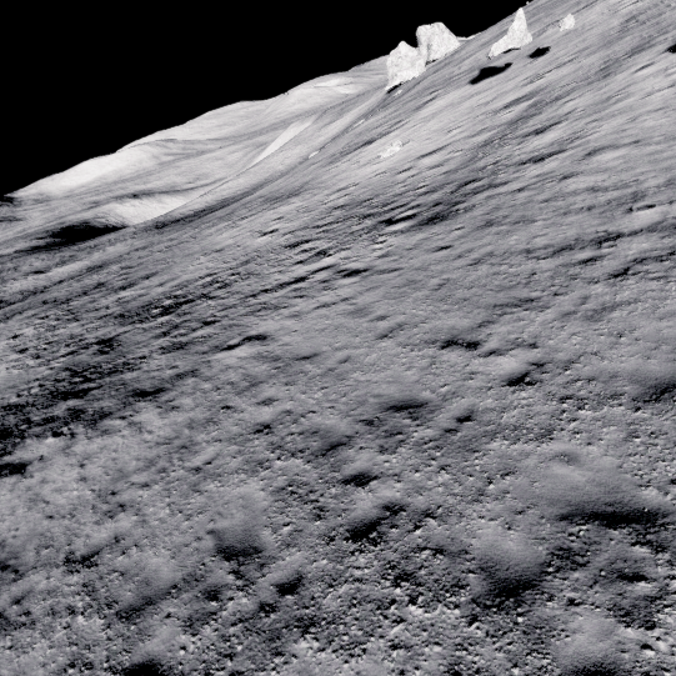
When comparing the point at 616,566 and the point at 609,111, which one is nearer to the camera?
the point at 616,566

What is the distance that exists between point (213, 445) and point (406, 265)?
896 centimetres

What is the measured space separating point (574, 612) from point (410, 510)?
2437mm

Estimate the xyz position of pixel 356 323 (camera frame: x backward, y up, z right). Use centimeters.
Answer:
(-1235, 47, 59)

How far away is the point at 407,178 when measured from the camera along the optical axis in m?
23.5

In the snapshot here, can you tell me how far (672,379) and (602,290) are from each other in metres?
3.19

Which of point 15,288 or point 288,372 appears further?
point 15,288

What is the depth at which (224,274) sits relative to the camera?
23339mm

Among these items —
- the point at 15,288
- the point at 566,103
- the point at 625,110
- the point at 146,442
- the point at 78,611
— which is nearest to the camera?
the point at 78,611

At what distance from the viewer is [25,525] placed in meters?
9.79

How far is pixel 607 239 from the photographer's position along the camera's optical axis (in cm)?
1052

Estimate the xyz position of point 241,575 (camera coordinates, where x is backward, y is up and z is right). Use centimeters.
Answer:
(-646, -384, -155)

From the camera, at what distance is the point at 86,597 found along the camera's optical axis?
723 centimetres

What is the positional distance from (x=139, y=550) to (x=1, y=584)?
3.26 metres

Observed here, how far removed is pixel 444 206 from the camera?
57.8ft

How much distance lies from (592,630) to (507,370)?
15.3 ft

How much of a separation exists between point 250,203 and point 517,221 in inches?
1368

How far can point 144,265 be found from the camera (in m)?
36.5

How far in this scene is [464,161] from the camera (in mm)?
21238

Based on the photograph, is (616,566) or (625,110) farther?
(625,110)

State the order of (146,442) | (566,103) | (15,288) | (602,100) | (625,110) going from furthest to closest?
1. (15,288)
2. (566,103)
3. (602,100)
4. (625,110)
5. (146,442)

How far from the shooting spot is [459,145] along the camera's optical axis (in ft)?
78.1

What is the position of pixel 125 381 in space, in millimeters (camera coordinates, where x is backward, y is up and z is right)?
(-15294, -1649, -7998)
